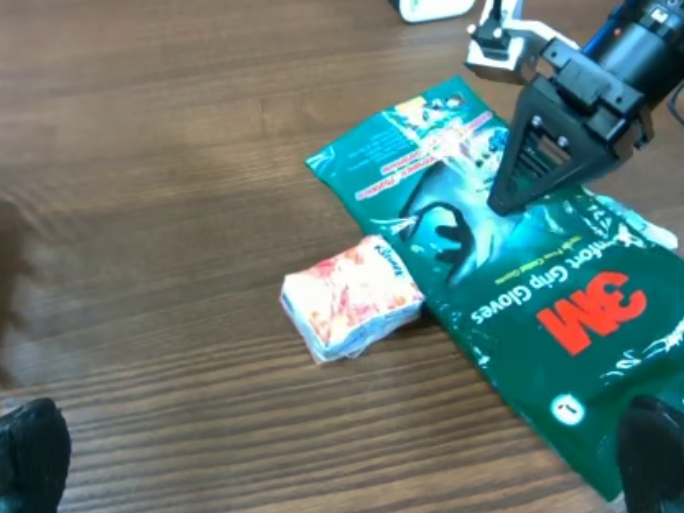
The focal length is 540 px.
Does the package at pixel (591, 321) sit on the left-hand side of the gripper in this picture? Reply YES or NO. NO
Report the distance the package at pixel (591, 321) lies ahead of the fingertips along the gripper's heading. About 7.6 inches.
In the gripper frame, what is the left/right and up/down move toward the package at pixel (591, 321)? Right: 5.8 inches, down: 4.4 inches.
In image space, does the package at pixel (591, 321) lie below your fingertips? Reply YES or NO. NO.
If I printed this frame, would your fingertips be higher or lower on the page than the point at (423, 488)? Higher.
